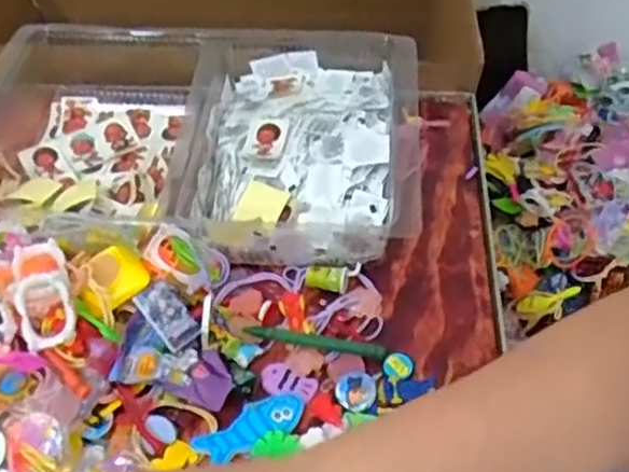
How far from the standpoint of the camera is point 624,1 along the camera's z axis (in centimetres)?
77.3

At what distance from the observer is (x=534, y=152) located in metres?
0.781

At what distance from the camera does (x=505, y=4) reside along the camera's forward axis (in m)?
0.841

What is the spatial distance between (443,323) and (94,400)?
221 mm

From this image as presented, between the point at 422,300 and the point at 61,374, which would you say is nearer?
the point at 61,374

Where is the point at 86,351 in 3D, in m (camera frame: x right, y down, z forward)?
(-0.132, 0.067, 0.404)

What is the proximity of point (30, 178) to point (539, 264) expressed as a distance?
488 millimetres

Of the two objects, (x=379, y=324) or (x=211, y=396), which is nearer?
(x=211, y=396)

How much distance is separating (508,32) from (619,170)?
25.5 cm

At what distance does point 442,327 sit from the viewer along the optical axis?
454mm

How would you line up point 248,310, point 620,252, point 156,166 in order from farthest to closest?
point 620,252, point 156,166, point 248,310

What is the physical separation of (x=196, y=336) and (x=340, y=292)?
98mm

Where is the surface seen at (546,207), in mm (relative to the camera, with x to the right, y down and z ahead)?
(241, -30, 725)

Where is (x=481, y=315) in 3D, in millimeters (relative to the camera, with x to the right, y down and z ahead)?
(109, 51, 452)

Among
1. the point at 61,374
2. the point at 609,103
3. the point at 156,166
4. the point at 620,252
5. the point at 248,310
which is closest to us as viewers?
the point at 61,374

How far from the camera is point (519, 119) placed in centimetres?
82.0

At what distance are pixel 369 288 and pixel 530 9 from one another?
53.4 centimetres

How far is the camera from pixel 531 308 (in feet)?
2.280

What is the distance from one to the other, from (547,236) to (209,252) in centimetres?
39.2

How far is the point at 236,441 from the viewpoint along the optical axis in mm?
394

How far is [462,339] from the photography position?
0.441 m

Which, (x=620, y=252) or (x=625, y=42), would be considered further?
(x=625, y=42)

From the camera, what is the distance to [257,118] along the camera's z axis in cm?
51.9
